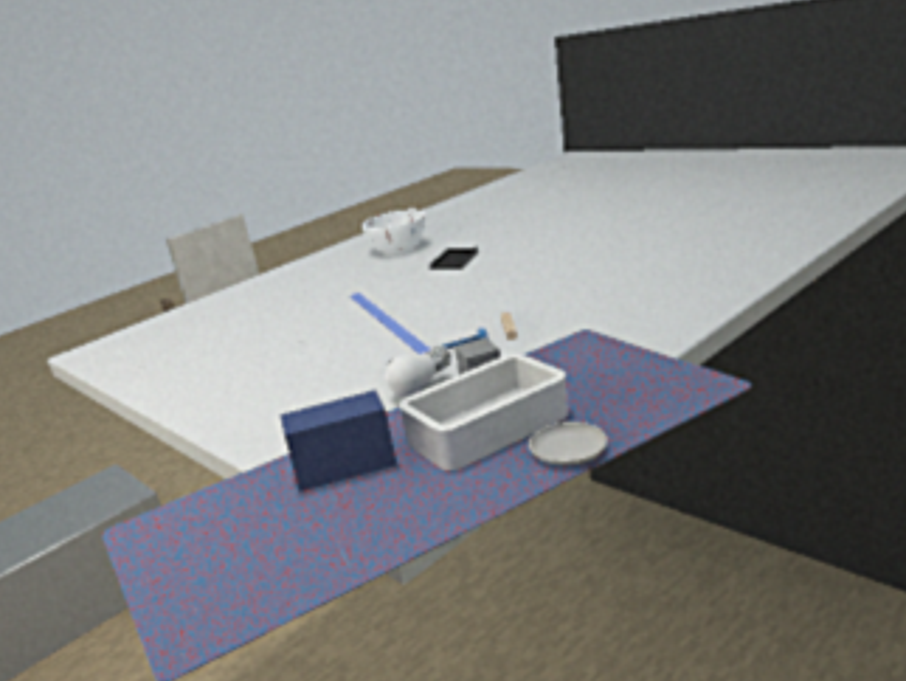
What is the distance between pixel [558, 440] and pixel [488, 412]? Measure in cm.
6.7
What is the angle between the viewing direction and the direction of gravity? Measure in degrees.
68
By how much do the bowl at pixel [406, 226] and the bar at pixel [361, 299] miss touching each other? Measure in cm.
16.6
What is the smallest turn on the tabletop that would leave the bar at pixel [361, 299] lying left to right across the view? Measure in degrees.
66
